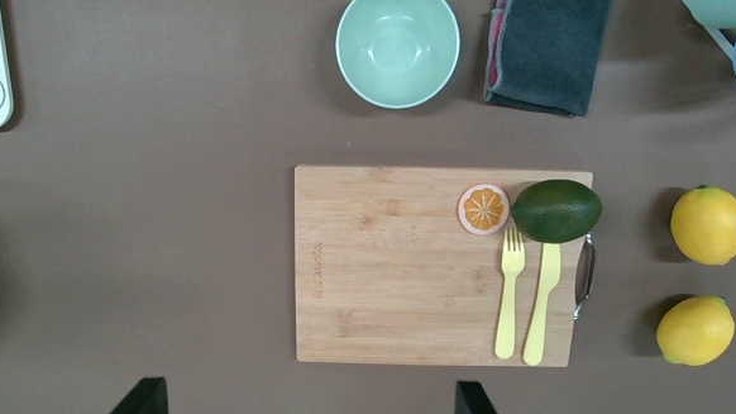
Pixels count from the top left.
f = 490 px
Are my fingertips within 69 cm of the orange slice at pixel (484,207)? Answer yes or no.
Yes.

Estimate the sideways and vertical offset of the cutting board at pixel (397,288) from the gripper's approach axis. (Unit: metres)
Right: 0.072 m and down: 0.072 m.

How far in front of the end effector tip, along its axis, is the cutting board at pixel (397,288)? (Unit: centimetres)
40.0 cm.

